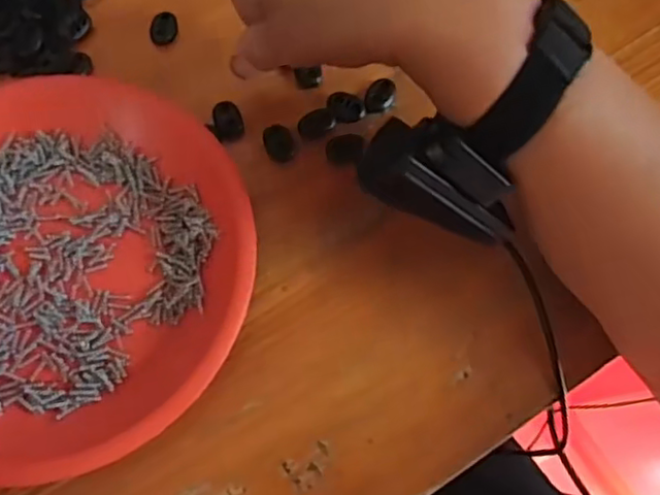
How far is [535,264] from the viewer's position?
0.317m

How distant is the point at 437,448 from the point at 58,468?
171mm

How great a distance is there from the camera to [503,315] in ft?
1.094

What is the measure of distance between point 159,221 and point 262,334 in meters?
0.079

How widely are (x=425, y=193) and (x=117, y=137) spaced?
0.173m

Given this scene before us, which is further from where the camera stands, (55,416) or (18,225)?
(18,225)

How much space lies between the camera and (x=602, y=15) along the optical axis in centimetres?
40.6

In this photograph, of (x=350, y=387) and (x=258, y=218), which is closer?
(x=350, y=387)

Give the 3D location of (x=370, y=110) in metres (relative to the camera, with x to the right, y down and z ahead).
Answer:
(0.023, -0.078, 0.372)

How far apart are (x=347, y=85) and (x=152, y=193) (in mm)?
124

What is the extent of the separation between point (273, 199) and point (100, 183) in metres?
0.092

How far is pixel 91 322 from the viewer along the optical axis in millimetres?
318

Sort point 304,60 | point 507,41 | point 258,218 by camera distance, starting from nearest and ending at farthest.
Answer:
1. point 507,41
2. point 304,60
3. point 258,218

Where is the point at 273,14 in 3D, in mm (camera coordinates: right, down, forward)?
(-24, -100, 278)

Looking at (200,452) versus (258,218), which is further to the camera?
(258,218)

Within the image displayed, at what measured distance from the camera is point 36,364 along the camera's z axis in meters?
0.310

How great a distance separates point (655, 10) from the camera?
41.0 centimetres

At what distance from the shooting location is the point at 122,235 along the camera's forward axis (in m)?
0.334

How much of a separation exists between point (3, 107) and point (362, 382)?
0.773 feet

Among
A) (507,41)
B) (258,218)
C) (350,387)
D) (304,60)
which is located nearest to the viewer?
(507,41)

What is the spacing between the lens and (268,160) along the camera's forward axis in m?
0.361

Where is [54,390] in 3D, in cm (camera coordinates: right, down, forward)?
(-12.8, 6.6, 30.7)

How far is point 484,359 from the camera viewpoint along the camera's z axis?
33.0 centimetres
